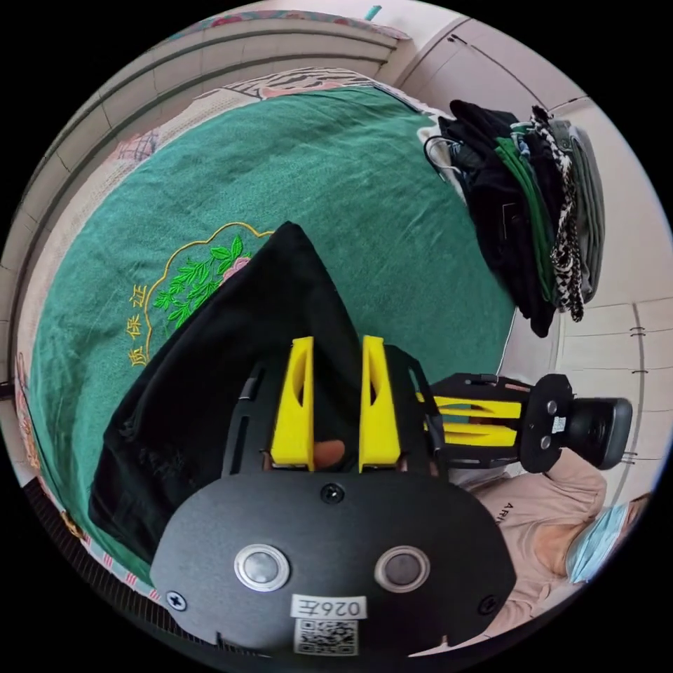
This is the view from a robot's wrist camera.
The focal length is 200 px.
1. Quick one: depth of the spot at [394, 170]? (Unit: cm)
about 34.3 centimetres
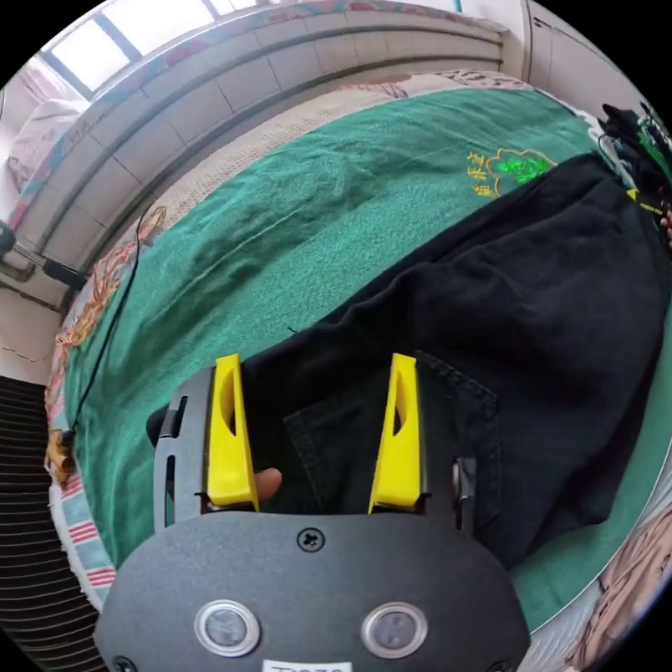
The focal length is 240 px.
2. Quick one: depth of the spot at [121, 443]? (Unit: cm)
about 27.4 centimetres
